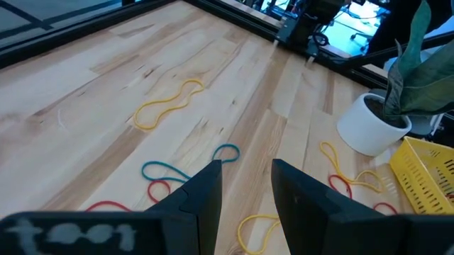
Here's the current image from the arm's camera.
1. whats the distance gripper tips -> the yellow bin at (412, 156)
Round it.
39 cm.
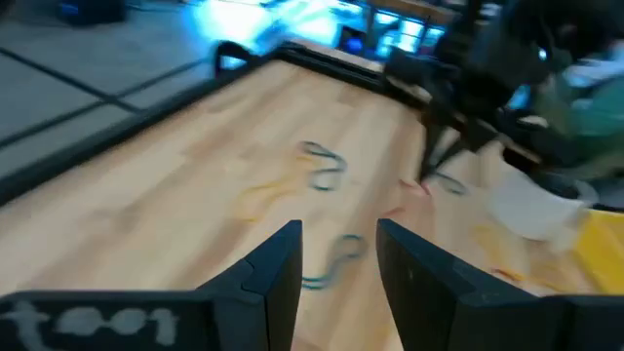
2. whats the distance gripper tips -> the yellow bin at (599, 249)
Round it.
44 cm.
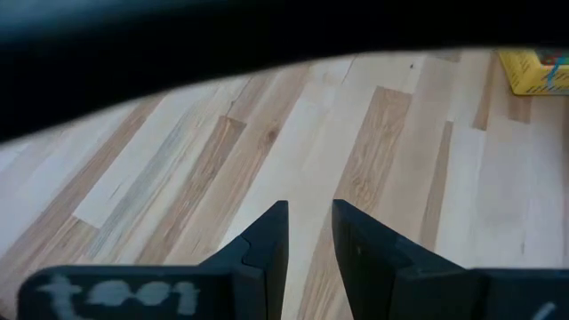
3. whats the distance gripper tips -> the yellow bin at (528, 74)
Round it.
35 cm.
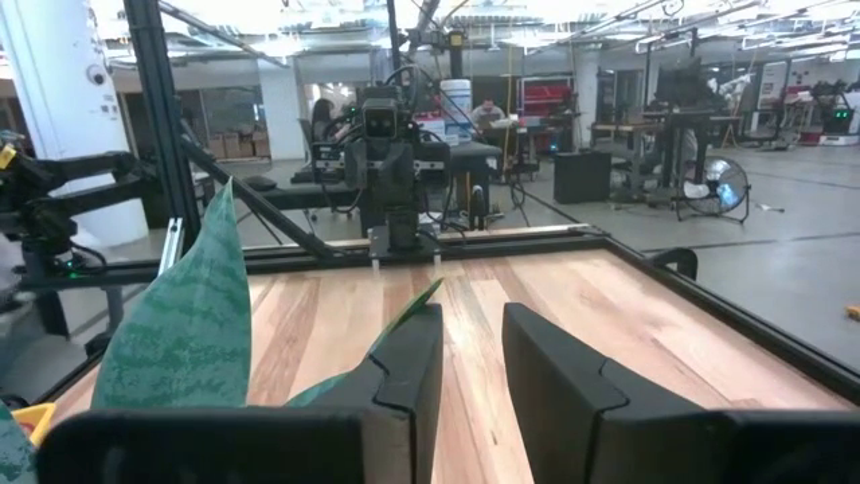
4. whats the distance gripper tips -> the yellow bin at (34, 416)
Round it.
38 cm.
